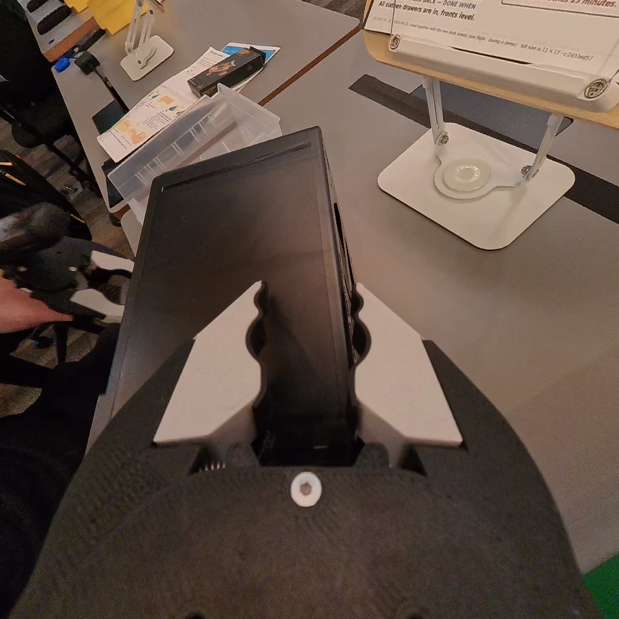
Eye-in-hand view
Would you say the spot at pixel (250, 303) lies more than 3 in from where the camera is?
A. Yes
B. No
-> A
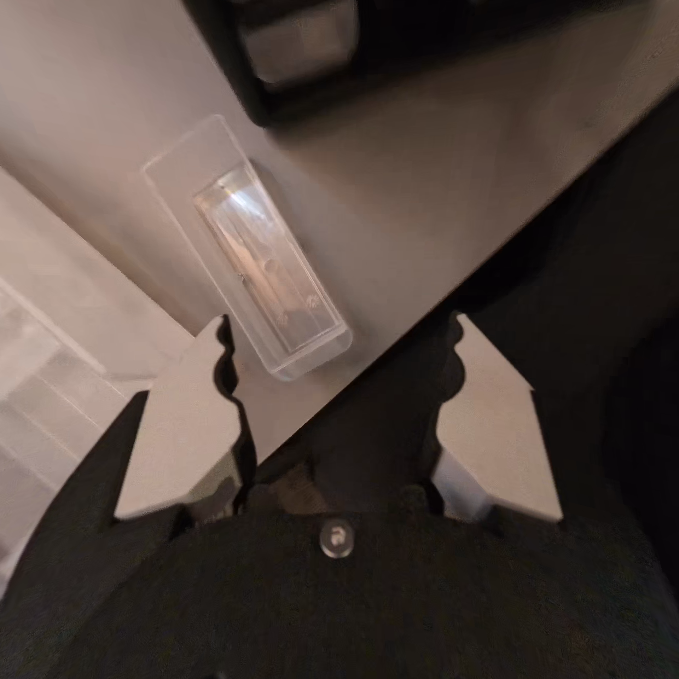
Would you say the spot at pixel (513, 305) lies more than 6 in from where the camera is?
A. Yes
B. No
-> A
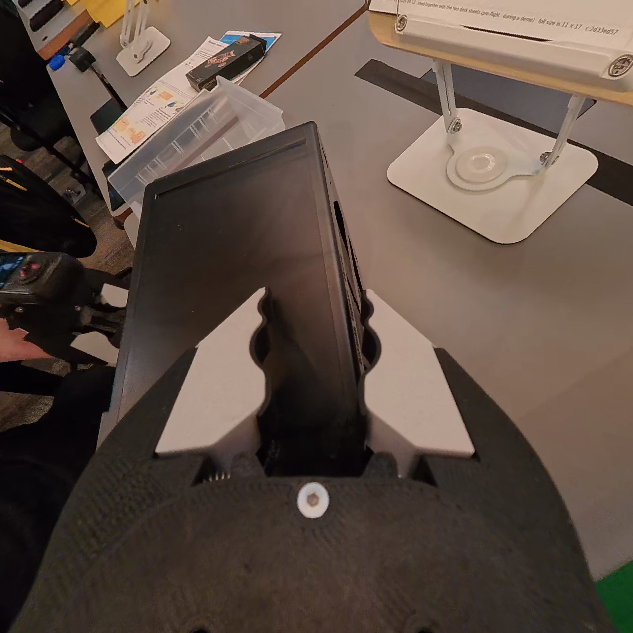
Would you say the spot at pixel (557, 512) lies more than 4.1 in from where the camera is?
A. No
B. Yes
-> A
